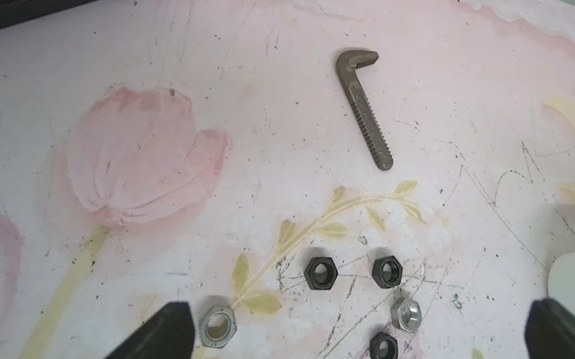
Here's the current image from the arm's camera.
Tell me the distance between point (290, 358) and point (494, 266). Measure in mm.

I'd say 236 mm.

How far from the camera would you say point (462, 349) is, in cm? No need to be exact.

Its depth is about 35 cm.

